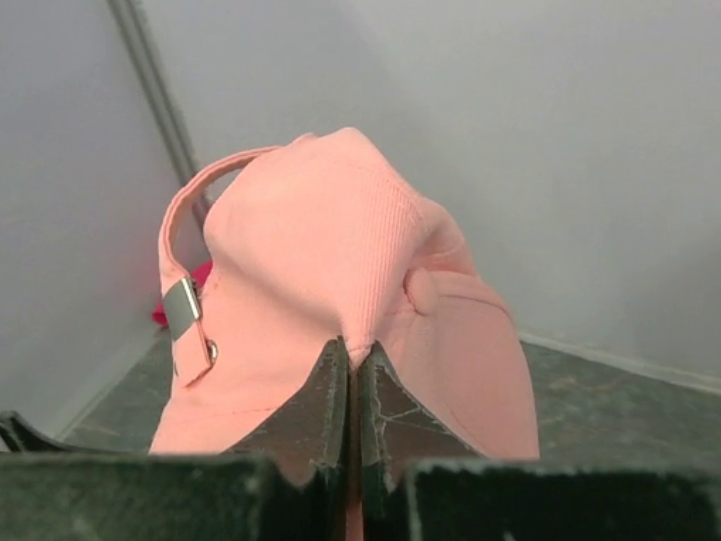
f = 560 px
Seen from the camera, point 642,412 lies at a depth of 27.3 inches.
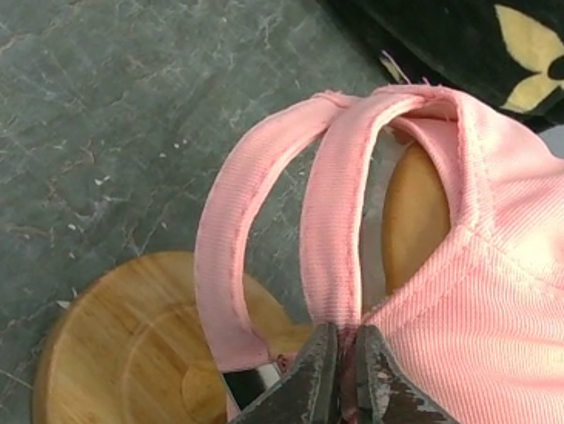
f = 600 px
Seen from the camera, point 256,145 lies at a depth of 7.0 inches.
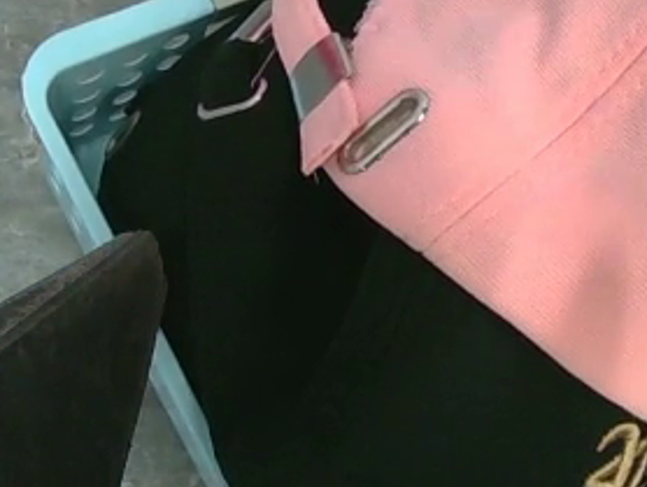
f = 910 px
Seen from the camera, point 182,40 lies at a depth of 11.6 inches.
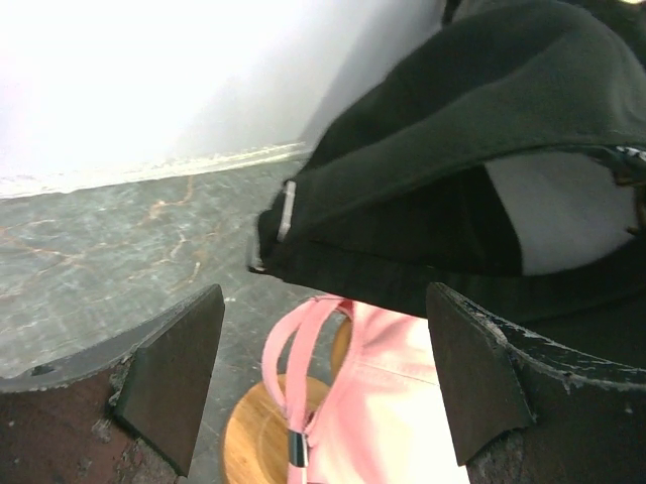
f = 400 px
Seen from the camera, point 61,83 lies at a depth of 15.2 inches.
